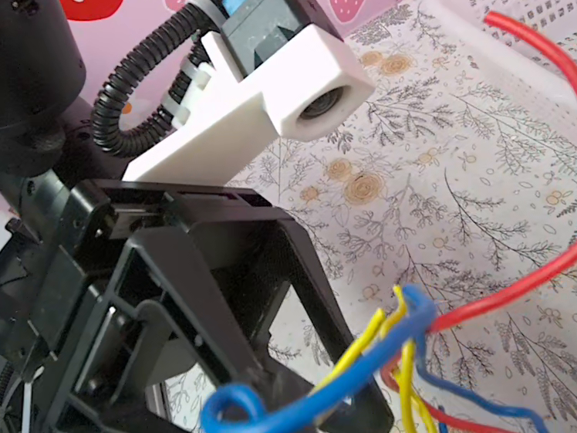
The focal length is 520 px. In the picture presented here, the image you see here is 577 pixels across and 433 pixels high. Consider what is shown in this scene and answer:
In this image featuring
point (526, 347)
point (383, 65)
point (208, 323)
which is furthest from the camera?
point (383, 65)

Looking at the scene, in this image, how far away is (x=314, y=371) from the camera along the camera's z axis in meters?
0.418

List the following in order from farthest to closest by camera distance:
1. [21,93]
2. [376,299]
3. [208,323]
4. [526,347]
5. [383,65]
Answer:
[383,65] > [376,299] > [526,347] > [21,93] > [208,323]

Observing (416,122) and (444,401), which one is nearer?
(444,401)

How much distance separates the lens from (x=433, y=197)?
471 millimetres

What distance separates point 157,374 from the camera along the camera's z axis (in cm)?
20.5

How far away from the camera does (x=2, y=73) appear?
181 mm

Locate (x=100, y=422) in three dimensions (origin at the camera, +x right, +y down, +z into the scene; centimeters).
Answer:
(-5.5, 5.4, 16.3)

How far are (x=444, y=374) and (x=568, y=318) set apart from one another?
89mm

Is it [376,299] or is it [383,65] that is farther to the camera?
[383,65]

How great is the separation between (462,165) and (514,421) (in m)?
0.207

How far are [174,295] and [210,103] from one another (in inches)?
2.50

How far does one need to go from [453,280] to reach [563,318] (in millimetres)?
75

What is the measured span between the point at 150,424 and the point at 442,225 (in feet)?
1.099

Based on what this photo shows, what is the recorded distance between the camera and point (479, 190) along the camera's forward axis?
456mm

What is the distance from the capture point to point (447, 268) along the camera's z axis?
0.425 metres

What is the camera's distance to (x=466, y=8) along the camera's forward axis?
493mm

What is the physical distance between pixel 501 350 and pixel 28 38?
33.8cm

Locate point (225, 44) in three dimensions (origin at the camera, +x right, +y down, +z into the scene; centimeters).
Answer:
(-2.2, -5.7, 17.3)

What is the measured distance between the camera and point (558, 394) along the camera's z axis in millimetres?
349

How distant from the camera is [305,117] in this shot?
17.4 centimetres

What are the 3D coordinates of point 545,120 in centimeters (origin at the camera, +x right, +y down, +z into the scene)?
(22.5, -8.2, 45.6)

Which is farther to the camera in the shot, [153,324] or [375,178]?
[375,178]
